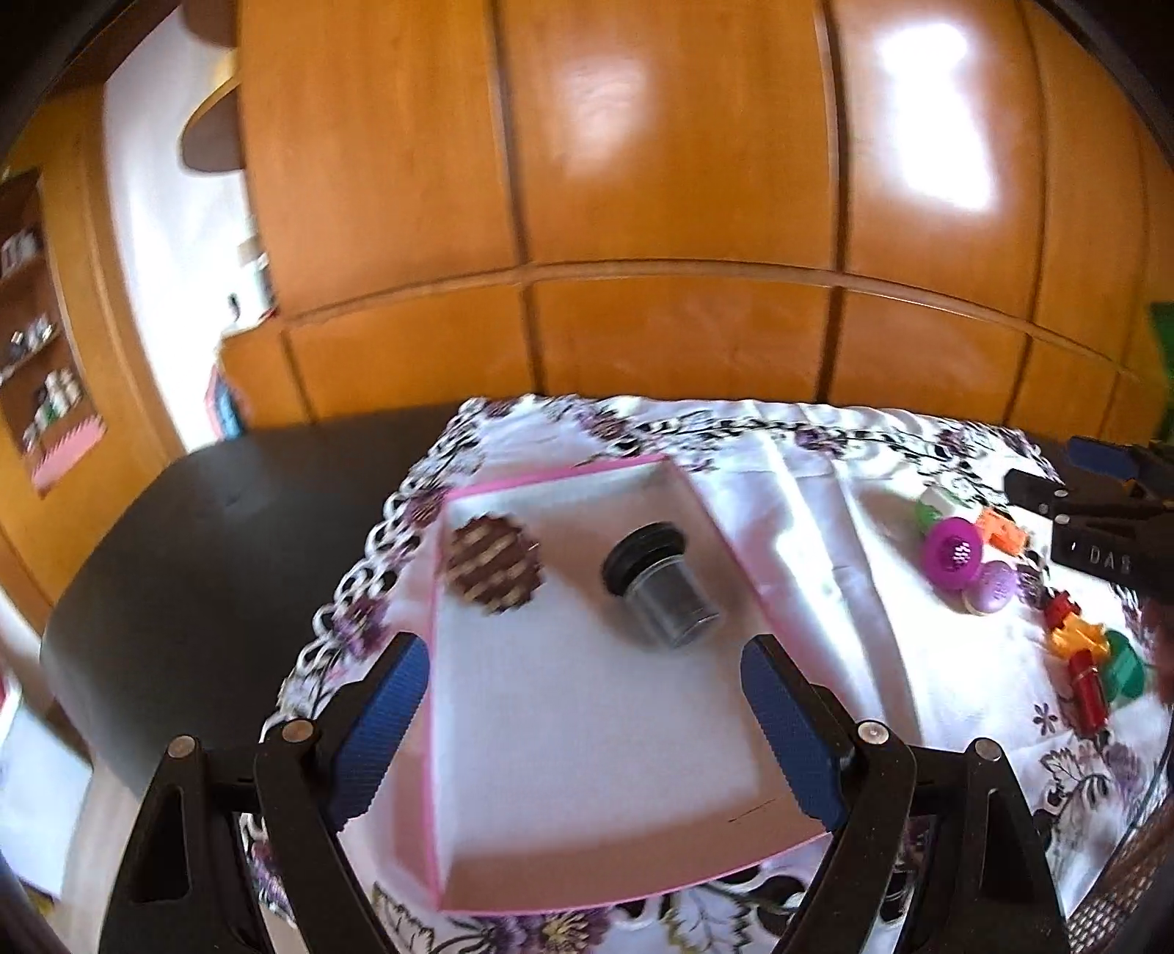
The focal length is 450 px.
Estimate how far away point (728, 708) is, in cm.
22.2
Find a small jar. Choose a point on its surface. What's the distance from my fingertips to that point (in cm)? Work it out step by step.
Where the fingertips would meet: pixel (583, 629), depth: about 13.1 cm
Small jar: pixel (646, 568), depth: about 25.5 cm
Ahead = object depth - fingertip depth = 25.5 - 13.1 = 12.4 cm
Right of the fingertips: about 3.6 cm
Down from the fingertips: about -0.3 cm
Straight-line distance = sqrt(ahead^2 + right^2 + down^2) = sqrt(12.4^2 + 3.6^2 + (-0.3)^2) = 12.9 cm
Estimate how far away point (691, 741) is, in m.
0.209
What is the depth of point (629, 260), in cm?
46.5
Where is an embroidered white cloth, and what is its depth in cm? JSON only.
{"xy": [813, 492], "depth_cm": 36.7}
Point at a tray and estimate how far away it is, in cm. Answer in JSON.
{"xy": [601, 766], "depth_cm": 20.5}
